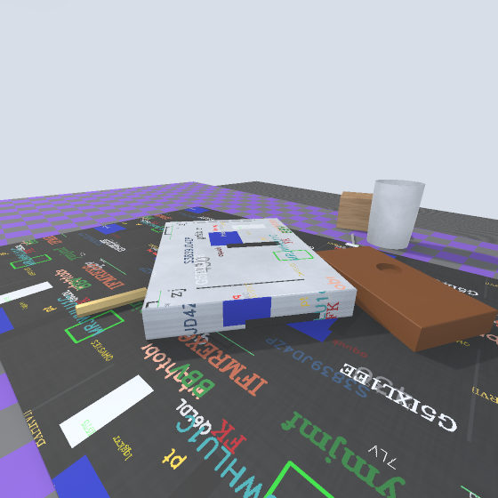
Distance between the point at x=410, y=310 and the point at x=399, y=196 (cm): 18.4 cm
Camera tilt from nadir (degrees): 68 deg
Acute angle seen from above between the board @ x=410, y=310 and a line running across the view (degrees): 72 deg
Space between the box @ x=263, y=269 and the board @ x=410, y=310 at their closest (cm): 0.5 cm
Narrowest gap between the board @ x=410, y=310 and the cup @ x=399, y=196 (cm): 6.1 cm
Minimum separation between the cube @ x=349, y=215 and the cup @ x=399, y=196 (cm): 1.6 cm
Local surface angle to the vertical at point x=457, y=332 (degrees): 0 deg
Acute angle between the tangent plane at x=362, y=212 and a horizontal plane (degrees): 90 deg
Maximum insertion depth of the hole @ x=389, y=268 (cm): 0.4 cm
